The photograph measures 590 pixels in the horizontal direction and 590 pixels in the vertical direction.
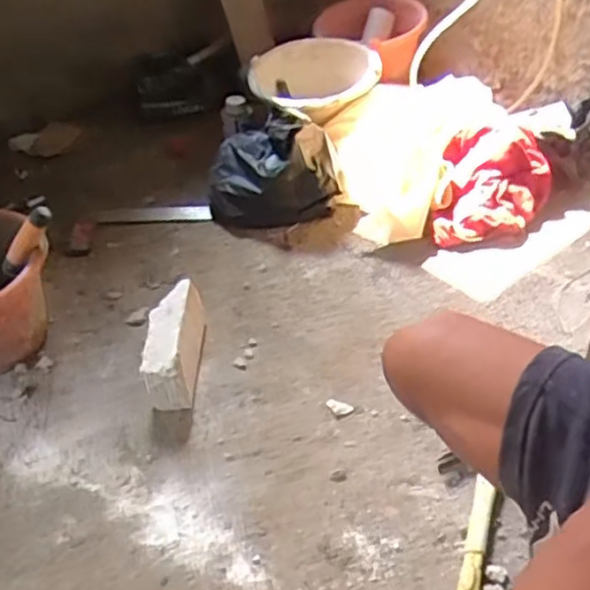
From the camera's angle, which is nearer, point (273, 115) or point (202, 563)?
point (202, 563)

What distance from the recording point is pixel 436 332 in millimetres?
573

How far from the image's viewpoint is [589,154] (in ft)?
4.046

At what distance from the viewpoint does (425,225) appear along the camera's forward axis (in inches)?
44.47

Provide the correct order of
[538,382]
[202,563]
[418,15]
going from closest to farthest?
[538,382], [202,563], [418,15]

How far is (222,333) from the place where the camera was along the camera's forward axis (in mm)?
1025

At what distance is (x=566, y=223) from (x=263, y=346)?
22.73 inches

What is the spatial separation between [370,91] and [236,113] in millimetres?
286

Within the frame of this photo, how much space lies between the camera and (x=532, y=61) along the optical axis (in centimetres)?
139.6

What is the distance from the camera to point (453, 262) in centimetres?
108.8

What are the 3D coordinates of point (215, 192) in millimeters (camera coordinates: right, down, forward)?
(-149, -192, 1238)

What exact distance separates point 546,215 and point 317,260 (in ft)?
1.408

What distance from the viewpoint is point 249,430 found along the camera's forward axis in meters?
0.890

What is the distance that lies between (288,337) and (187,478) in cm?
27.5

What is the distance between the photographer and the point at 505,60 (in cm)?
143.4

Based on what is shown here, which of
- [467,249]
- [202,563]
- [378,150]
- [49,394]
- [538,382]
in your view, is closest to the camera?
[538,382]

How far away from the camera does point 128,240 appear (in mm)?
1245

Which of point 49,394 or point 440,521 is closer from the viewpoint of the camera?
point 440,521

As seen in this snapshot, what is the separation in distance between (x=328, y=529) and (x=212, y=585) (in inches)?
5.68

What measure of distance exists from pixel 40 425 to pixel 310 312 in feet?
1.414

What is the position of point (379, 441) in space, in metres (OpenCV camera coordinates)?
(0.110, 0.190, 0.855)

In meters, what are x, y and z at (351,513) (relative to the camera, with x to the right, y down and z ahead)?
(0.067, 0.260, 0.783)

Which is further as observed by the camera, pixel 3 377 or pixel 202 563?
pixel 3 377
